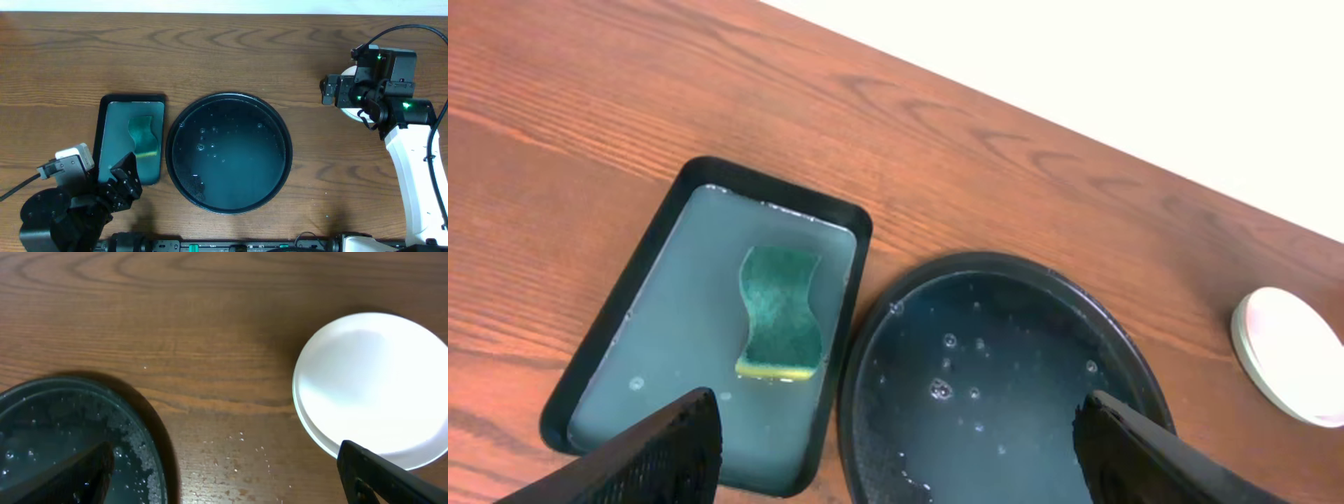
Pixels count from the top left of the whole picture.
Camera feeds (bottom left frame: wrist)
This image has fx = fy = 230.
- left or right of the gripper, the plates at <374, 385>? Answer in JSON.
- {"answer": "right"}
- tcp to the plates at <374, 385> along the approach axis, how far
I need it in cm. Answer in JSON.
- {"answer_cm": 18.5}
